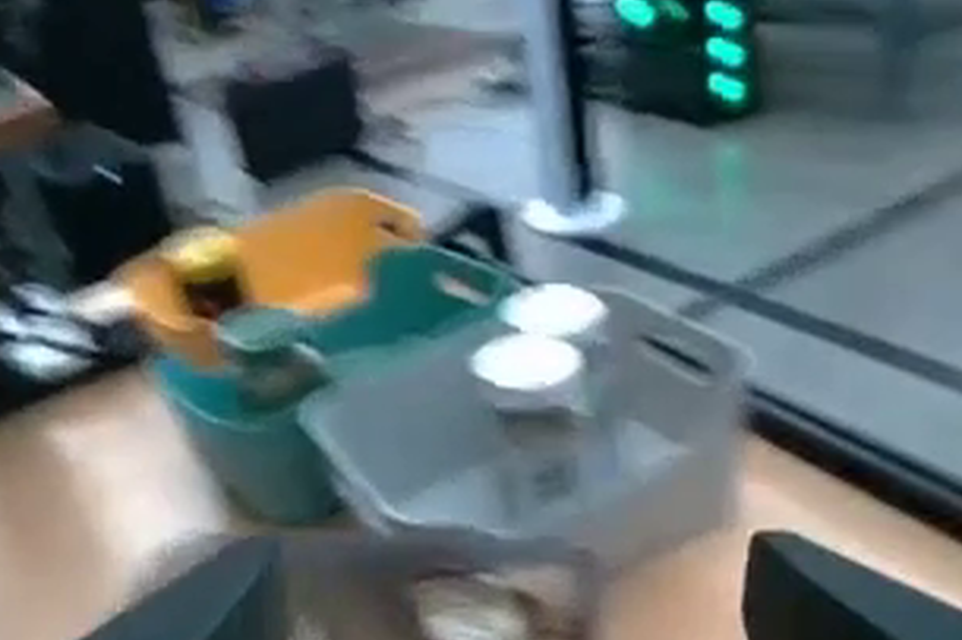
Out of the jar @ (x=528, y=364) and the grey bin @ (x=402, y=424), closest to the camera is the jar.
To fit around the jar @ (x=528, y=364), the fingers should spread 40 mm.
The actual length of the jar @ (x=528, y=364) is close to 80 mm.
